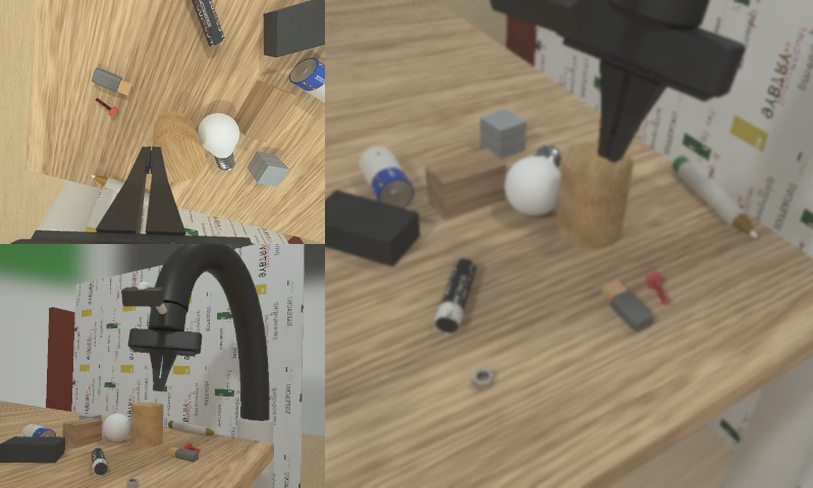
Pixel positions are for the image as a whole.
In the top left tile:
Relative to the jaws, the side-to-side position of the battery at pixel (208,21) is 5 cm right.
Distance from the claw tips to the cylinder is estimated at 4 cm.
Seen from the wrist camera, the plug is offset from the fingertips by 6 cm left.
The distance separating the block at pixel (263,110) from the fingertips is 14 cm.
Measured sideways from the fingers, the position of the bolt is 7 cm left.
The bulb is located 10 cm from the end effector's fingertips.
